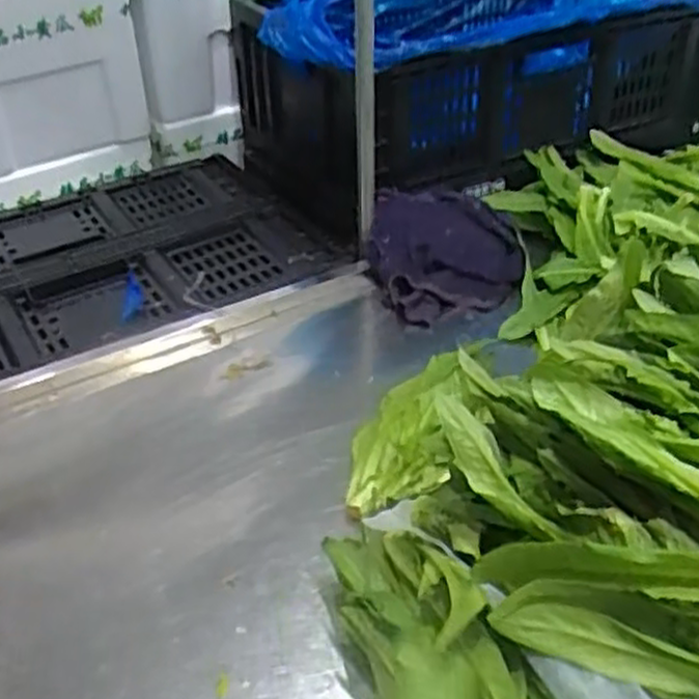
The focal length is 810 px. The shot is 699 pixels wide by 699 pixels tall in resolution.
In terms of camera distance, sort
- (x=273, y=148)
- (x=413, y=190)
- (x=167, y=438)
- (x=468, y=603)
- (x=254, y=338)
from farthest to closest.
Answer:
(x=273, y=148) > (x=413, y=190) > (x=254, y=338) > (x=167, y=438) > (x=468, y=603)

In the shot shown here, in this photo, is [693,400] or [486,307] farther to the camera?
[486,307]

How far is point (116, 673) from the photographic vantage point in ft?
1.892

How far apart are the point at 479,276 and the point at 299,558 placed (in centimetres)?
39.3

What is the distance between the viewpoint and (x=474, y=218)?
3.026 feet

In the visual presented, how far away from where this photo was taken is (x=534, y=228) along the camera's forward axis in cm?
101.6

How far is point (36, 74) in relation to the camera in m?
1.079

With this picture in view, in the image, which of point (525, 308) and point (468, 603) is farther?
point (525, 308)

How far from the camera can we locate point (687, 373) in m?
0.464

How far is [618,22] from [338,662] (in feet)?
2.697

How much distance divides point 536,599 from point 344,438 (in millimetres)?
344

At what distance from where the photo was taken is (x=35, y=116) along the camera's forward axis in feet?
3.616

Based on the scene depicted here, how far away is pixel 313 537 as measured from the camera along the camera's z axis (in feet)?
2.164

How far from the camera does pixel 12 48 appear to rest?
103.7cm

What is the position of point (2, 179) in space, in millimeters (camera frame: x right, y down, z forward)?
(-484, -236, 1112)

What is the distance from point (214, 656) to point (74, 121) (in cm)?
82.5

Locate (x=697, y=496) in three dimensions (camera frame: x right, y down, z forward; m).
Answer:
(0.162, 0.068, 0.388)

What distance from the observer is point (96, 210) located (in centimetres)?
115.0

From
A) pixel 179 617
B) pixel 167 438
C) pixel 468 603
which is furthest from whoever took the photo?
pixel 167 438

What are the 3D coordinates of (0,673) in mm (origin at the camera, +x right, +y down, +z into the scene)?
(-244, 225, 579)

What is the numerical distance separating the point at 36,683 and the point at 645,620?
1.328 ft

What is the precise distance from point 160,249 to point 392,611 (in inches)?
24.95

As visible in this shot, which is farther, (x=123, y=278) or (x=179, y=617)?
(x=123, y=278)
